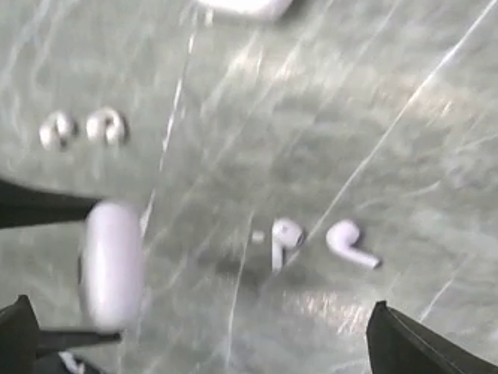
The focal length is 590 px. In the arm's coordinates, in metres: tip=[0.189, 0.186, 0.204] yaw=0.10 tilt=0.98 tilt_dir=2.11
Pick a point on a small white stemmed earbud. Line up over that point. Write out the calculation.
Small white stemmed earbud: pixel (344, 234)
Where the gripper would land: (412, 272)
Error right in the picture ~ -0.033 m
Error up in the picture ~ 0.019 m
Picture right, in the arm's axes = (cos(yaw), sin(yaw)) = (cos(0.10), sin(0.10)) = (0.995, 0.100)
Picture up, in the arm's axes = (-sin(yaw), cos(yaw)) = (-0.100, 0.995)
Move = error right * picture right + error up * picture up = -0.033 * (0.995, 0.100) + 0.019 * (-0.100, 0.995) = (-0.035, 0.016) m
New position = tip + move = (0.189, 0.186) + (-0.035, 0.016) = (0.154, 0.202) m
Distance to move = sqrt((-0.035)**2 + 0.016**2) = 0.038 m
Lined up before the move (within 0.02 m)? 0.038 >= 0.02, so no
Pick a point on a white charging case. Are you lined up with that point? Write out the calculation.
White charging case: pixel (111, 252)
Where the gripper would land: (412, 272)
Error right in the picture ~ -0.084 m
Error up in the picture ~ 0.013 m
Picture right, in the arm's axes = (cos(yaw), sin(yaw)) = (cos(0.10), sin(0.10)) = (0.995, 0.100)
Picture up, in the arm's axes = (-sin(yaw), cos(yaw)) = (-0.100, 0.995)
Move = error right * picture right + error up * picture up = -0.084 * (0.995, 0.100) + 0.013 * (-0.100, 0.995) = (-0.085, 0.005) m
New position = tip + move = (0.189, 0.186) + (-0.085, 0.005) = (0.104, 0.191) m
Distance to move = sqrt((-0.085)**2 + 0.005**2) = 0.085 m
Lined up (within 0.02 m)? 0.085 >= 0.02, so no
